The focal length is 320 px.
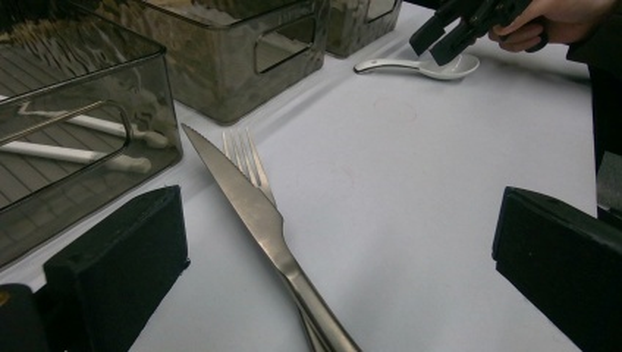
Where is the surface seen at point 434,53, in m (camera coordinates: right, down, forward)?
(0.126, -0.125, 0.324)

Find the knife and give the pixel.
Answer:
(255, 213)

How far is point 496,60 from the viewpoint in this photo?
40.1cm

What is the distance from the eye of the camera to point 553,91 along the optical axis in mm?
357

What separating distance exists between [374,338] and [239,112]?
0.612 ft

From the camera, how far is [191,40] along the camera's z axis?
0.215 metres

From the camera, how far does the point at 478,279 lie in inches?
7.11

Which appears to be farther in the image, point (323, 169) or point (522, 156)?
point (522, 156)

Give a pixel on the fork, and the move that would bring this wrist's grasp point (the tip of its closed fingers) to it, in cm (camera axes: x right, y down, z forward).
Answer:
(245, 150), offset (-5.8, -2.7, 12.2)

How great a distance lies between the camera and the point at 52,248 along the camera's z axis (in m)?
0.165

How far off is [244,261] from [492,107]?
0.286 m

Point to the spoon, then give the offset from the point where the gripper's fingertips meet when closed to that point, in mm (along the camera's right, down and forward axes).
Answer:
(424, 68), offset (114, -125, 232)

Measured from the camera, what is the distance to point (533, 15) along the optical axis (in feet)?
1.034

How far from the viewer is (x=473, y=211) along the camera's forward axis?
217mm

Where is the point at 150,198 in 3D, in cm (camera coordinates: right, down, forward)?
(-3.8, 0.5, 7.6)

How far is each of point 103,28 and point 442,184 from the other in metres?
0.250

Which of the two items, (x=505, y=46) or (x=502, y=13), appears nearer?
(x=502, y=13)

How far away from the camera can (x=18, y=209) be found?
14.7cm

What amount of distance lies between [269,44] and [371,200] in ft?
0.762

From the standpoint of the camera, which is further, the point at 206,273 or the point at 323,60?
the point at 323,60
